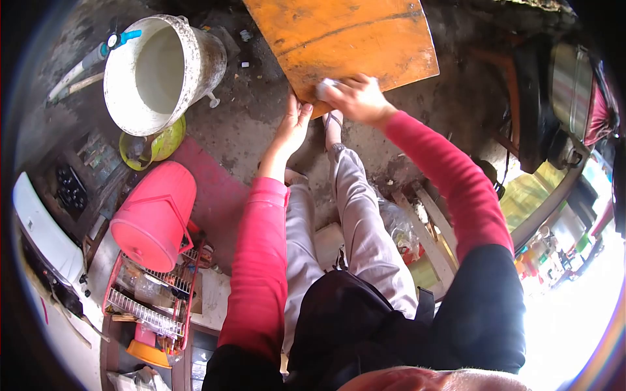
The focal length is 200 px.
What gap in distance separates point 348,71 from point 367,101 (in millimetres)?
74

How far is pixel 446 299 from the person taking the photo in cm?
19.7

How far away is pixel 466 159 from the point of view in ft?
0.843

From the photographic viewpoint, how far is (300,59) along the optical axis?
0.301 m

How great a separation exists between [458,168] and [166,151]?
0.875m

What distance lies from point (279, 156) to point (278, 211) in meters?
0.098

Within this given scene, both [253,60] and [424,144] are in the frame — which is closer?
[424,144]

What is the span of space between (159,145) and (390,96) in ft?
3.146

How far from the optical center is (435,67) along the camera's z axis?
1.058 feet

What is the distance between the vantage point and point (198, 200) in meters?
0.960

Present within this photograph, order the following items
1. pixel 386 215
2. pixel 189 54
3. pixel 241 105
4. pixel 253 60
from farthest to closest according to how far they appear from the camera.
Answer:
pixel 386 215 → pixel 241 105 → pixel 253 60 → pixel 189 54

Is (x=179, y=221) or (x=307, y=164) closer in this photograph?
(x=179, y=221)

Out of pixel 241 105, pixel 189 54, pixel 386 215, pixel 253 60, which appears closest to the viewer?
pixel 189 54

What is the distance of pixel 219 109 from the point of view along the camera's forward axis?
722 millimetres

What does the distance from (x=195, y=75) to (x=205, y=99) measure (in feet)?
1.426

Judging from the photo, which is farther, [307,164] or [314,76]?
[307,164]

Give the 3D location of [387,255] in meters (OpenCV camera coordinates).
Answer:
(0.165, 0.167, 0.471)

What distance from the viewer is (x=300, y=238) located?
0.590 metres

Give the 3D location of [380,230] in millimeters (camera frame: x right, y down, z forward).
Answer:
(160, 114, 526)

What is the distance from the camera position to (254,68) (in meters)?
0.652

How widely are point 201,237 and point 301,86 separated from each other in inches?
43.75

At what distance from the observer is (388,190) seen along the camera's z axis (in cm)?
114.8

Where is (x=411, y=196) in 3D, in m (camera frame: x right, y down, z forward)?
(0.580, 0.048, 1.213)
